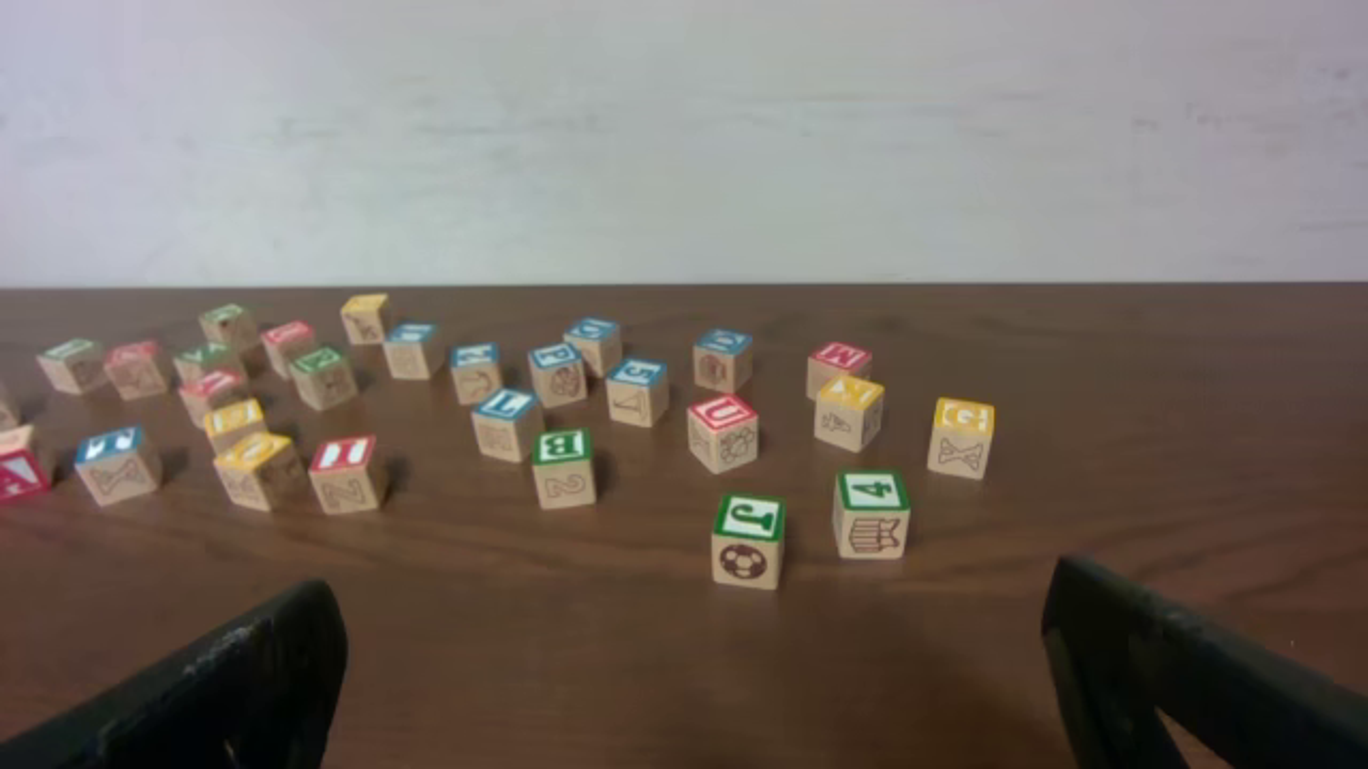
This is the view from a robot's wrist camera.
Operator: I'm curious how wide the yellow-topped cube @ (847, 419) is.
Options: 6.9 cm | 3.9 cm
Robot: 3.9 cm
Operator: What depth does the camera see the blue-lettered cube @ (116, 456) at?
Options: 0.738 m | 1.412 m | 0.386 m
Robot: 0.386 m
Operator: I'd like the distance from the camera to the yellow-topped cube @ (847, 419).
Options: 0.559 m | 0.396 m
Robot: 0.396 m
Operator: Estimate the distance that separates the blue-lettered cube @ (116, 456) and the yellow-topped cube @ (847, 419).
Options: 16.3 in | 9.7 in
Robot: 16.3 in
